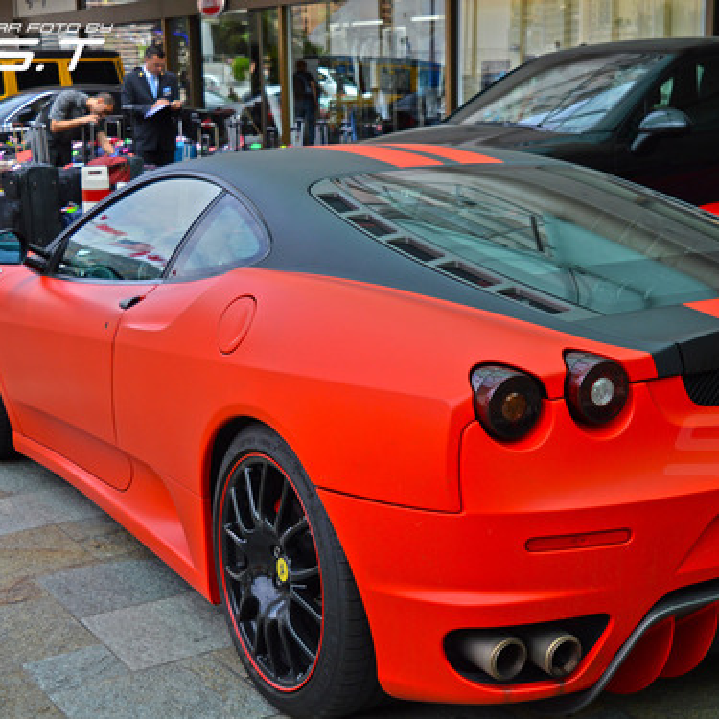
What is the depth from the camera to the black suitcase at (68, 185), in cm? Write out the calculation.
Opposite edges: (69, 164), (69, 204)
Actual size across the line of sight ≈ 34.3 cm
Size in the image = 204 - 164 = 40 px
Focal length ≈ 1260 px
Depth = focal length * actual size / size in the image = 1260 * 34.3 / 40 = 1080.5 cm
